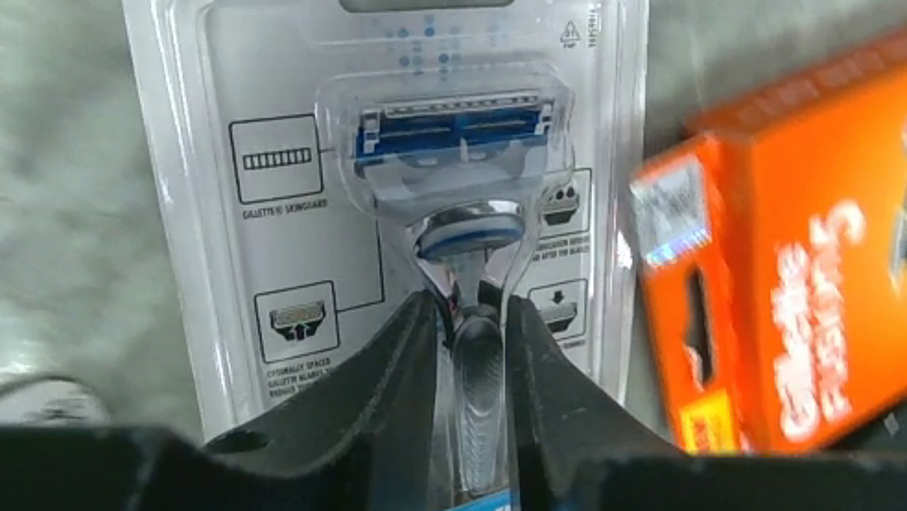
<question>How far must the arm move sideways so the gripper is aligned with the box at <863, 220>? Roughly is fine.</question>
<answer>right: 4 inches</answer>
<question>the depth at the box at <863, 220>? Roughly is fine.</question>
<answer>7 inches</answer>
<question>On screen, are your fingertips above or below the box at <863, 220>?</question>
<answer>below</answer>
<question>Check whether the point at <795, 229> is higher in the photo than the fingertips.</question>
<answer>yes</answer>
